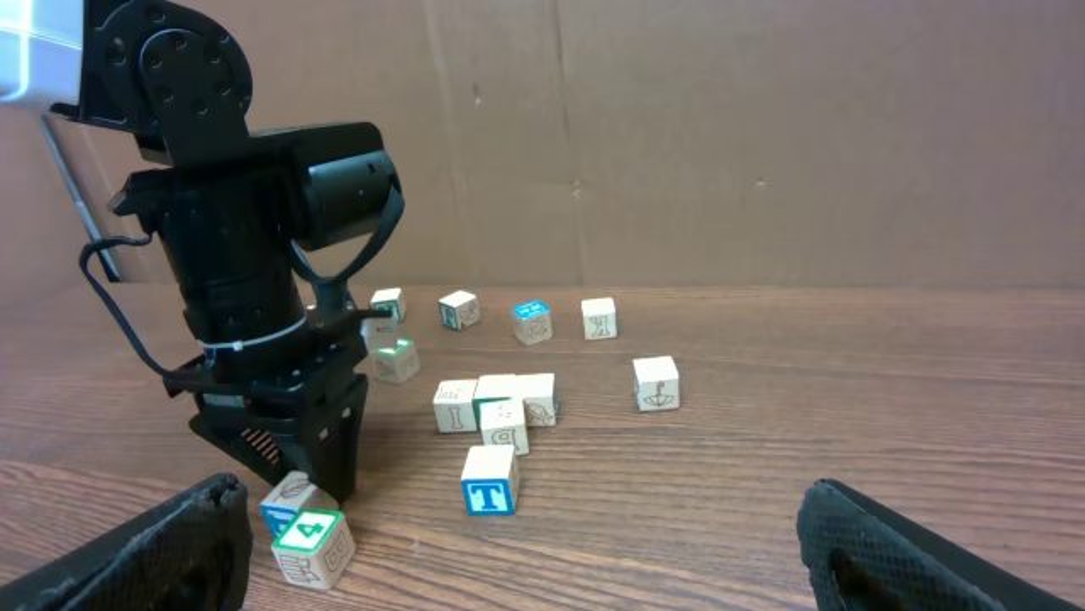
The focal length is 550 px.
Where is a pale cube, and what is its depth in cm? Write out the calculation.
Location: (653, 370)
Edge pixels: (656, 357), (656, 409)
Size in the image = 409 - 357 = 52 px
True size ≈ 4.0 cm
Distance = focal length · true size / size in the image = 550 · 4.0 / 52 = 42.3 cm
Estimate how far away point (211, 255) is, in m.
0.273
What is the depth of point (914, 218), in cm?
52.4
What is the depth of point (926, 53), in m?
0.470
